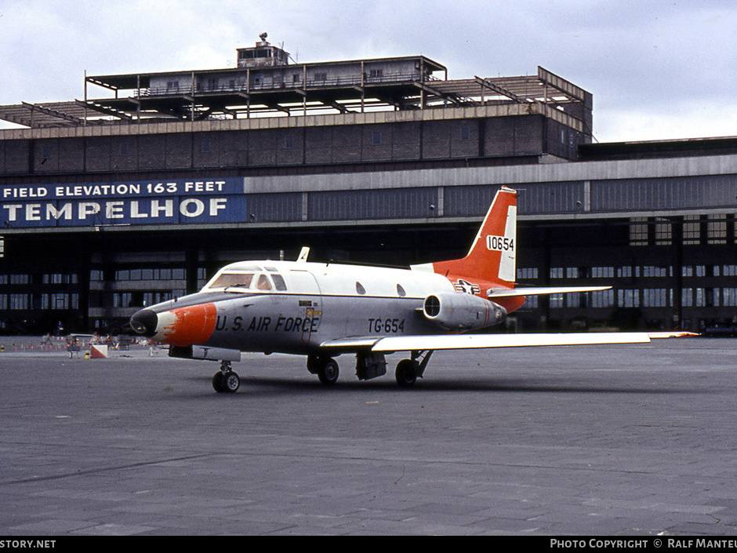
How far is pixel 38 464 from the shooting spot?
1186 cm

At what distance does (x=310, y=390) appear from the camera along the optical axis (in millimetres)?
24931

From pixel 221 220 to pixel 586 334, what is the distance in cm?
5326

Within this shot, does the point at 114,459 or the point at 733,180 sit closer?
the point at 114,459

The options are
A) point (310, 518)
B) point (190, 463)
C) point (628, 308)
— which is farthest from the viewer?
point (628, 308)

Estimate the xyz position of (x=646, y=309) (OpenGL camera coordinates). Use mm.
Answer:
(22348, -2648, -78983)

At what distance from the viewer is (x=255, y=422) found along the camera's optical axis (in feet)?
56.1

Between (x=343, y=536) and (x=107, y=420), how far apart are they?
10.7 meters

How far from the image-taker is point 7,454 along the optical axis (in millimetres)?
12806

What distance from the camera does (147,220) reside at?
250 ft

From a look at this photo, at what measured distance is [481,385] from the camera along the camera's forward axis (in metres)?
26.1

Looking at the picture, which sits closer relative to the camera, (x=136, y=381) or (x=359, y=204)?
(x=136, y=381)

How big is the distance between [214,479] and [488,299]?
22.5 metres

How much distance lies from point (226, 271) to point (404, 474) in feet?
49.9

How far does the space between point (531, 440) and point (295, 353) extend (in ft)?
40.7

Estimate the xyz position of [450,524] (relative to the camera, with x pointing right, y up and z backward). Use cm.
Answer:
(68, -207, -820)

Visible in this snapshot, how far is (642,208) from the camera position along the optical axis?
67.0 m

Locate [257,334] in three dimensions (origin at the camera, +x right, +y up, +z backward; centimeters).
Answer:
(-278, -145, -2458)

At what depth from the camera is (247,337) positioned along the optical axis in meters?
24.3

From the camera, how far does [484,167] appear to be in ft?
238

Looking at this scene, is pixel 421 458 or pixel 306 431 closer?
pixel 421 458

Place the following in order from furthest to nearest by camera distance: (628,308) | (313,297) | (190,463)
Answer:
(628,308) > (313,297) > (190,463)

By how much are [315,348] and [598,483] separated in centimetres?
1657
